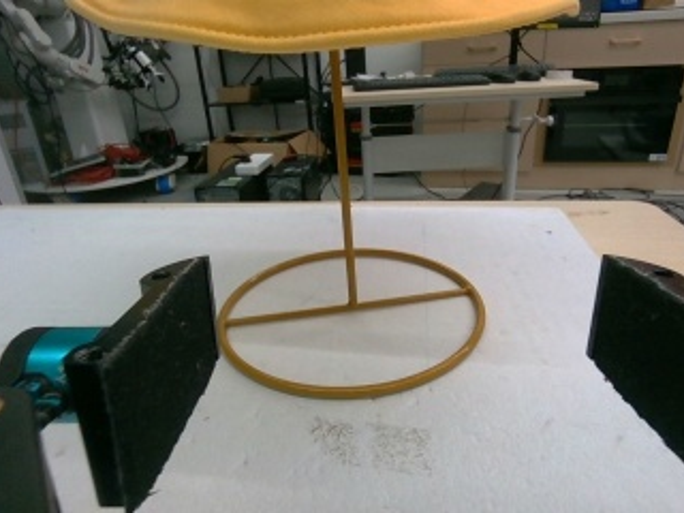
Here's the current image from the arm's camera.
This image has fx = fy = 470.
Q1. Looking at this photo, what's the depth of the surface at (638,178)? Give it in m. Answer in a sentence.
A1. From where the picture was taken, the surface at (638,178) is about 2.328 m away.

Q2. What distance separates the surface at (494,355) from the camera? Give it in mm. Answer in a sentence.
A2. The distance from the camera to the surface at (494,355) is 243 mm.

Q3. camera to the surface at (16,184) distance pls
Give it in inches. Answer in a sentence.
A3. Measured from the camera, the surface at (16,184) is 86.9 in away.

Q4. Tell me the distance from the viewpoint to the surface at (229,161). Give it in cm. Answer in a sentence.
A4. The z-distance from the camera to the surface at (229,161) is 183.5 cm.

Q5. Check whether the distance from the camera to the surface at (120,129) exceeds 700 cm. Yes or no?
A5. No.

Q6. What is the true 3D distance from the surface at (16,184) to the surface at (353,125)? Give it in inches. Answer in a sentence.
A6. Measured in 3D, the distance from the surface at (16,184) to the surface at (353,125) is 66.6 in.

